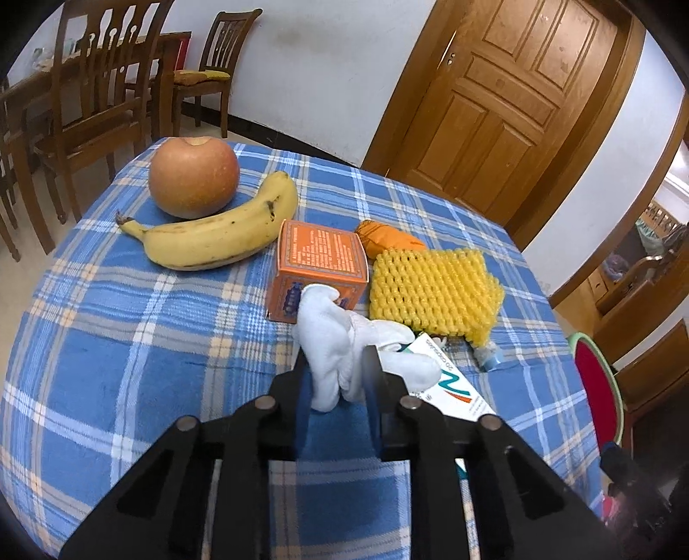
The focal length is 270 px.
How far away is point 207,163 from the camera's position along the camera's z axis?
0.150m

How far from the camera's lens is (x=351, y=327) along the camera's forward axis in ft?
0.392

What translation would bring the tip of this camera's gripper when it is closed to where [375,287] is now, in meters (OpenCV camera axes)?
(0.022, -0.033, 0.044)

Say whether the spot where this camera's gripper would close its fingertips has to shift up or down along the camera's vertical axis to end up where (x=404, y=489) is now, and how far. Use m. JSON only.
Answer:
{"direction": "down", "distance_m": 0.077}

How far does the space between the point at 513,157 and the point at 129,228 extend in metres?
1.569

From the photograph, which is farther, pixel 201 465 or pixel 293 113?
pixel 293 113

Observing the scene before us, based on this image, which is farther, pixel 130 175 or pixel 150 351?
pixel 130 175

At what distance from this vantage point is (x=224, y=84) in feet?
3.614

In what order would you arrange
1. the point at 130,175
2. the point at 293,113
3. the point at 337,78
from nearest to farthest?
the point at 130,175 < the point at 337,78 < the point at 293,113

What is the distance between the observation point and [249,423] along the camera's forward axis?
0.218ft

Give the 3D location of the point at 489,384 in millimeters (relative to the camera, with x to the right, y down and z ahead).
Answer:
(117, 78, 175)

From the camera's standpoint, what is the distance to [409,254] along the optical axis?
0.578 feet

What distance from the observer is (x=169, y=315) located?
0.129m

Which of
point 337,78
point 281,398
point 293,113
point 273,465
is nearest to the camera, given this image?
point 281,398

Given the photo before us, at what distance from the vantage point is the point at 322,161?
310mm

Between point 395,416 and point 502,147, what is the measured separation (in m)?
1.534

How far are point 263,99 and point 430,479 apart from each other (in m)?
1.773

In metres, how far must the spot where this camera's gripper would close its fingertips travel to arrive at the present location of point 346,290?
0.033

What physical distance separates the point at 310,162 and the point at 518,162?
1363 mm

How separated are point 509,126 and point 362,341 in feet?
4.943

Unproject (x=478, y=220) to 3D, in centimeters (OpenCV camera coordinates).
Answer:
(21.9, -10.4, 37.5)

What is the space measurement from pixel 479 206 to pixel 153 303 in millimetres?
1600

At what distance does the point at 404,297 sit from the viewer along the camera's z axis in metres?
0.165

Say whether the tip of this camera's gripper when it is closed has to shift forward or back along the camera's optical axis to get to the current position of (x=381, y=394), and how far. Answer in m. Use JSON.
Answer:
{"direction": "back", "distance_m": 0.047}

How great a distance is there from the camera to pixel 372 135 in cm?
119.7

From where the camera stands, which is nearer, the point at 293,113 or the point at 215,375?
the point at 215,375

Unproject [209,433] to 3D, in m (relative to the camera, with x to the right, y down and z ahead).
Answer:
(-0.041, 0.046, 0.066)
